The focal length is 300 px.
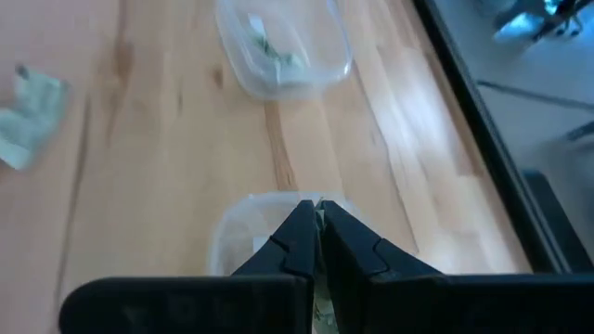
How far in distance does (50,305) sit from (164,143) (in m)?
0.103

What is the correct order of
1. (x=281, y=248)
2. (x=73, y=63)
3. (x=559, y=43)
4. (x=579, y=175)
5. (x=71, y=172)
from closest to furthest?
(x=281, y=248) < (x=71, y=172) < (x=73, y=63) < (x=579, y=175) < (x=559, y=43)

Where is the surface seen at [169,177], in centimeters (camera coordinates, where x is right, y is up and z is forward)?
(-7.9, -0.8, 18.9)

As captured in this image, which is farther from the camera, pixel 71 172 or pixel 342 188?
pixel 342 188

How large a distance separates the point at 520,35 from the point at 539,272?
3517 millimetres

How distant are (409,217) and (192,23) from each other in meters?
0.242

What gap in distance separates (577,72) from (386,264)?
163.18 inches

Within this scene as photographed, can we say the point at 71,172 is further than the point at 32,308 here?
Yes

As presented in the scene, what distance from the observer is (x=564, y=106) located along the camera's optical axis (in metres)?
2.535

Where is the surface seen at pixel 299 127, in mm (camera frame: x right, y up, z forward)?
(3, 30, 246)

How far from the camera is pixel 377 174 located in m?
0.255

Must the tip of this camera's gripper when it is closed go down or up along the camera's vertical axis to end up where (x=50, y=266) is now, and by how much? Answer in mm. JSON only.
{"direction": "down", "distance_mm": 32}

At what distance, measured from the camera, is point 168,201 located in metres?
0.182

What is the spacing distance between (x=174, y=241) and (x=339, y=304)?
0.124 metres

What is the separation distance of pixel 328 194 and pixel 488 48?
2.945 metres

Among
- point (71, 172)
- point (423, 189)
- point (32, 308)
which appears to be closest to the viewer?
point (32, 308)

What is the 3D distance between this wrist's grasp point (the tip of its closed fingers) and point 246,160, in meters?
0.117

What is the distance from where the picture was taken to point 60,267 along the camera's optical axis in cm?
14.9

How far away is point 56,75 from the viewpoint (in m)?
0.190

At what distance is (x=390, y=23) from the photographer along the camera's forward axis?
373 mm

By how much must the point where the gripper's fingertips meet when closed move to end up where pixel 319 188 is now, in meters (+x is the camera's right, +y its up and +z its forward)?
(0.008, 0.001, 0.118)

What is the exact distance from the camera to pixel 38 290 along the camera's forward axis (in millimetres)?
142

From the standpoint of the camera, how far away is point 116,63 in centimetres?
20.9

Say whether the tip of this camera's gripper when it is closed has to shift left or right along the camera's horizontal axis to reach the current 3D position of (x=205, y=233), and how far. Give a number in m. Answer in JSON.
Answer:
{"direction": "left", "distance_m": 0.065}

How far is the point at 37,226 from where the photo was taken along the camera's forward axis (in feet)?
0.500

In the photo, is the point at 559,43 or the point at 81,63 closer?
the point at 81,63

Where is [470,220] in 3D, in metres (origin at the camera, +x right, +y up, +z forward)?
(0.159, -0.050, 0.272)
